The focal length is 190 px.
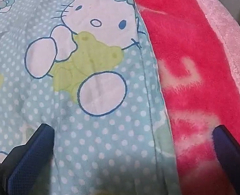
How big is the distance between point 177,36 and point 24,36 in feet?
0.408

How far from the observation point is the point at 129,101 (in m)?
0.110

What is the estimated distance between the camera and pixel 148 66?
12.0cm

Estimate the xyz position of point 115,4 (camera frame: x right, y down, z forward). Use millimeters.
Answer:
(-5, -76, 147)

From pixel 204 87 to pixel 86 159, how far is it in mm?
82

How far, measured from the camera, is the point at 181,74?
0.389 ft

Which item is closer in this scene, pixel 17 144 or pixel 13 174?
pixel 13 174

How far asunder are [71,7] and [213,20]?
0.126 meters

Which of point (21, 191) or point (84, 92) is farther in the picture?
point (84, 92)

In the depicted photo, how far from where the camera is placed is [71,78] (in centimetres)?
11.8

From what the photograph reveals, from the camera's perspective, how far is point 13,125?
0.106 m

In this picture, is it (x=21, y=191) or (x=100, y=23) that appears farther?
(x=100, y=23)

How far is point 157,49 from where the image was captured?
12.7 centimetres

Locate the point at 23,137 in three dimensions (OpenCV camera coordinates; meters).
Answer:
(-0.057, 0.025, 0.102)

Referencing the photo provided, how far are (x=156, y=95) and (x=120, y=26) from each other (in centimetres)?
5.9

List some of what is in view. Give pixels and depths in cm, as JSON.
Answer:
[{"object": "blue cloth", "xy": [39, 56], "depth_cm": 13.0}, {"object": "pink blanket", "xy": [184, 43], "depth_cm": 13.0}]

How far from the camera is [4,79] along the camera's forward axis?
0.123 metres

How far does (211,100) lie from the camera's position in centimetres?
10.9
